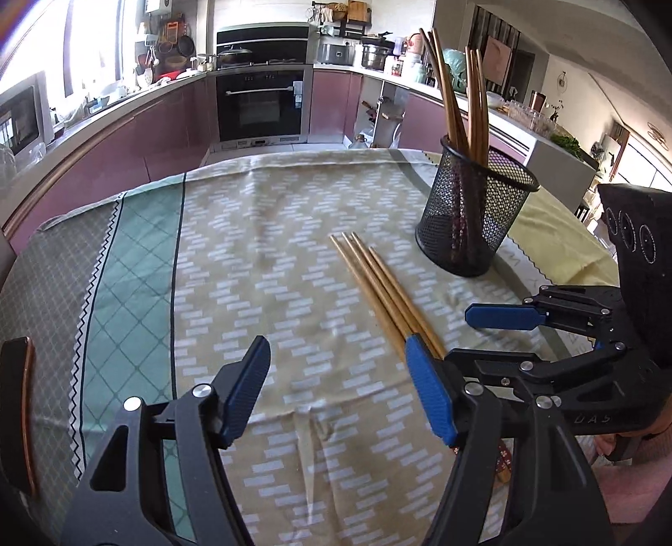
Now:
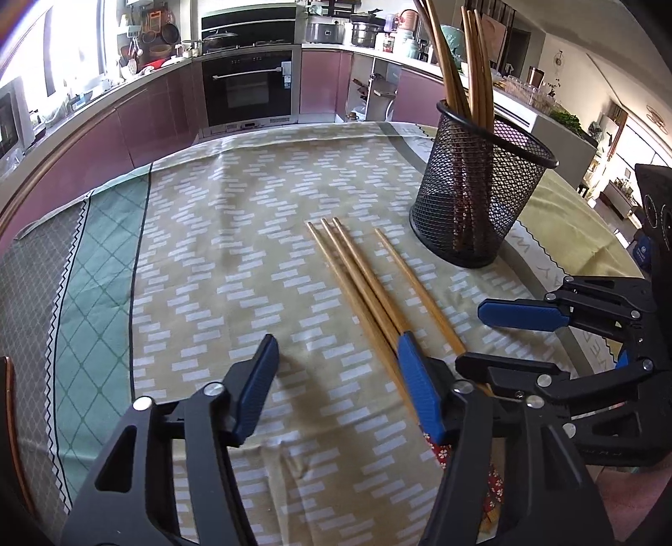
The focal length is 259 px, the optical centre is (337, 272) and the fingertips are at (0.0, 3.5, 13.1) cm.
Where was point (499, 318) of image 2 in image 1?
[484, 319]
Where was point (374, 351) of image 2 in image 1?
[387, 337]
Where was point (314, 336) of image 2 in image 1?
[339, 324]
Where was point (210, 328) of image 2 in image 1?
[250, 316]
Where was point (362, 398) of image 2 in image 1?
[377, 374]
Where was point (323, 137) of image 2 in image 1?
[340, 162]
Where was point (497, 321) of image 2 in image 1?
[483, 321]
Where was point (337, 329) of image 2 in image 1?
[357, 320]
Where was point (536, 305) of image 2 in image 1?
[517, 307]
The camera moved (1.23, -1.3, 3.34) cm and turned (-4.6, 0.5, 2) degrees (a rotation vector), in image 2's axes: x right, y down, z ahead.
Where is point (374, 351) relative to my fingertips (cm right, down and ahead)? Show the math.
In image 1: (387, 337)
Lens distortion: small
Without the rotation = (387, 337) rotated by (4.6, -0.5, -2) degrees = (386, 314)
Parallax in y = 314 - 351 = -37 px
Pixels from centre = 314 - 272 = 42 px
Depth = (focal length * move down - pixels from centre * move ahead) / parallax = (259 * (-1.3) - 42 * 3.34) / (-37) = (-336.7 - 140.28) / (-37) = -476.98 / (-37) = 12.9 cm
Right of the camera ≈ 1.9 cm
Down from the camera ≈ 4.1 cm
Offset = (right, down, depth) - fingertips = (1.9, 4.1, 12.9) - (0.0, 3.5, 13.1) = (1.9, 0.6, -0.2) cm
If I closed now, would that point be between the fingertips? yes
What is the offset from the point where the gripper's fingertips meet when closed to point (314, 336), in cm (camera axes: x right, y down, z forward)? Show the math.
In image 1: (339, 324)
Lens distortion: small
Without the rotation = (339, 324) rotated by (4.6, -0.5, -2) degrees = (338, 303)
Parallax in y = 303 - 336 = -33 px
Pixels from centre = 303 - 272 = 31 px
Depth = (focal length * move down - pixels from centre * move ahead) / parallax = (259 * (-1.3) - 31 * 3.34) / (-33) = (-336.7 - 103.54) / (-33) = -440.24 / (-33) = 13.3 cm
Right of the camera = (x - centre x) * depth / focal length = (314 - 337) * 13.3 / 259 = -1.2 cm
Down from the camera = (y - centre y) * depth / focal length = (336 - 272) * 13.3 / 259 = 3.3 cm
Offset = (right, down, depth) - fingertips = (-1.2, 3.3, 13.3) - (0.0, 3.5, 13.1) = (-1.2, -0.2, 0.2) cm
If I closed now, would that point be between the fingertips? yes
